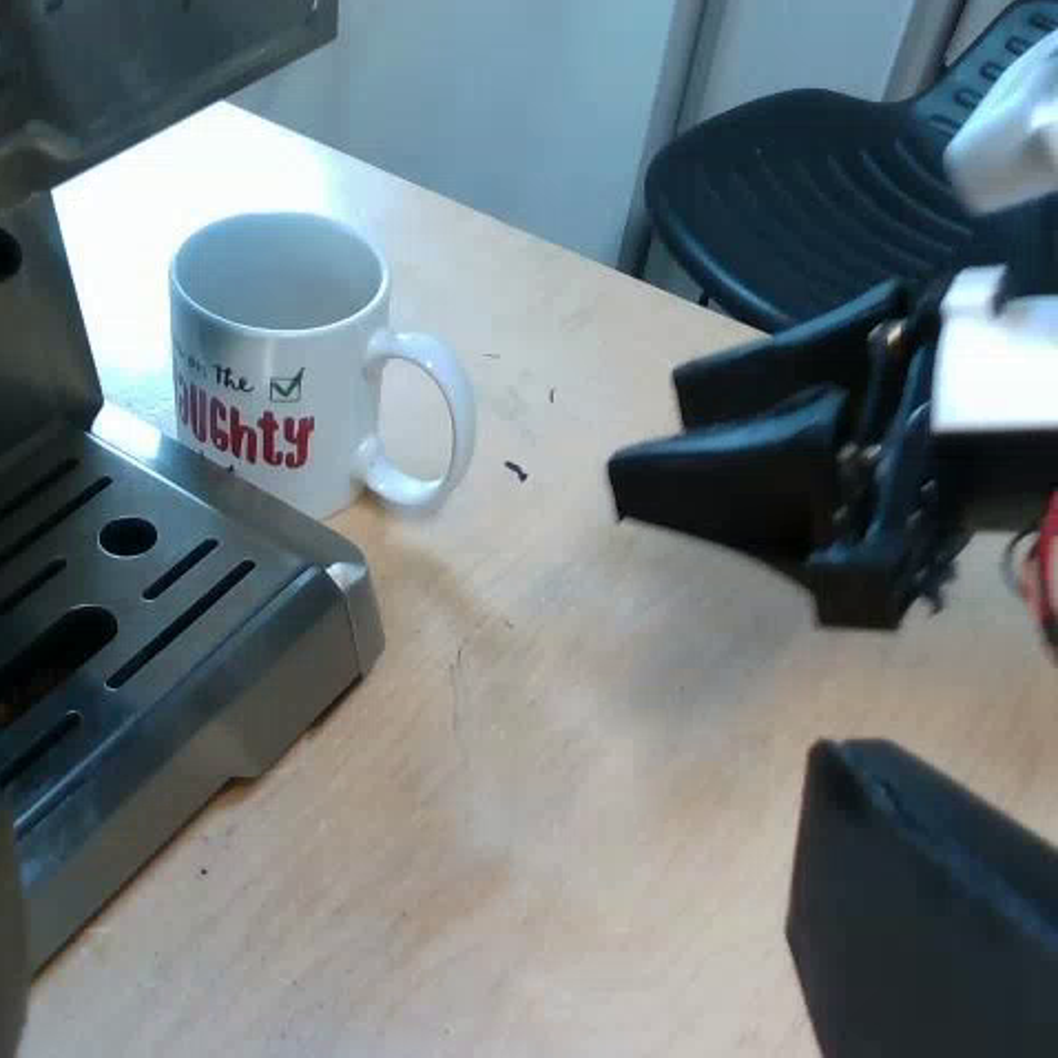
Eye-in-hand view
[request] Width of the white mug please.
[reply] 4.0 inches
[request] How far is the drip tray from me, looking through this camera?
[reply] 16.0 inches
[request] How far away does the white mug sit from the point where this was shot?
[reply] 17.9 inches
